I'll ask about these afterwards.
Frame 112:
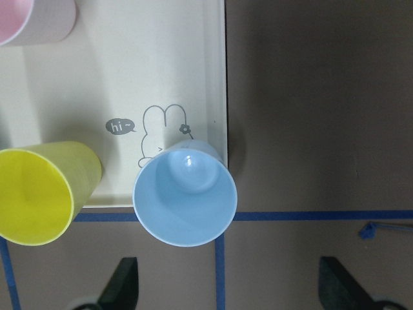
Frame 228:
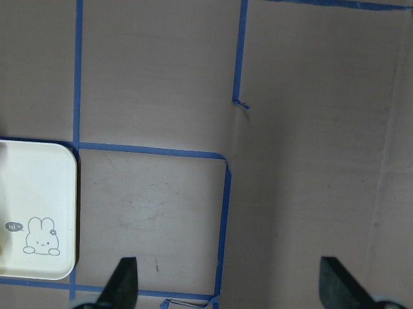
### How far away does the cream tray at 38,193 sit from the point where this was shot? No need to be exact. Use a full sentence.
Looking through the camera, the cream tray at 38,193 is about 47 cm away.

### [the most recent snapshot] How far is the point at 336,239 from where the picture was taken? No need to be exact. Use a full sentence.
The z-distance from the camera to the point at 336,239 is 48 cm.

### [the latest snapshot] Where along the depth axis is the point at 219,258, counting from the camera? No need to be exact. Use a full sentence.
The point at 219,258 appears at a camera distance of 49 cm.

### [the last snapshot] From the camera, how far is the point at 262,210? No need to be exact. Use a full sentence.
The distance between the lens and the point at 262,210 is 48 cm.

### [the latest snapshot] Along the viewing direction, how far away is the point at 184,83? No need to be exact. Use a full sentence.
The distance from the camera to the point at 184,83 comes out to 45 cm.

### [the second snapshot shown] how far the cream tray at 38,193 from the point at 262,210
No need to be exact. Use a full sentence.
As the crow flies, the cream tray at 38,193 to the point at 262,210 is 36 cm.

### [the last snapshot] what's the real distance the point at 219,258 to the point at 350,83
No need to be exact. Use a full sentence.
The point at 350,83 lies at a distance from the point at 219,258 of about 34 cm.

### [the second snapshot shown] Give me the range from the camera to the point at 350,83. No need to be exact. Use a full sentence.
The point at 350,83 lies at roughly 45 cm from the camera.

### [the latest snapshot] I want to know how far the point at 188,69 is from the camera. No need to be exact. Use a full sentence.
By my estimate, the point at 188,69 is 45 cm from the camera.

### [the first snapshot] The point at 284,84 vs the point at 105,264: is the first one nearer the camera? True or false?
true

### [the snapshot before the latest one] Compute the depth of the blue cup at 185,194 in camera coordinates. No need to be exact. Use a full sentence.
Looking through the camera, the blue cup at 185,194 is about 29 cm away.

